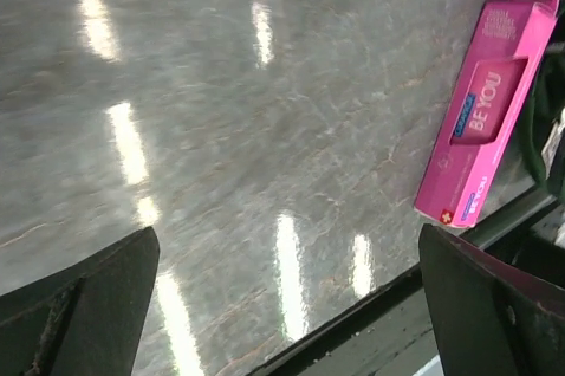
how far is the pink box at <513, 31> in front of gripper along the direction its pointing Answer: Approximately 19.3 cm
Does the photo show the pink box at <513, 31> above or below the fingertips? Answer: Above
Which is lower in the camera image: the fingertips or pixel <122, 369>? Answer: Pixel <122, 369>
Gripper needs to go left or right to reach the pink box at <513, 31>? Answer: Right
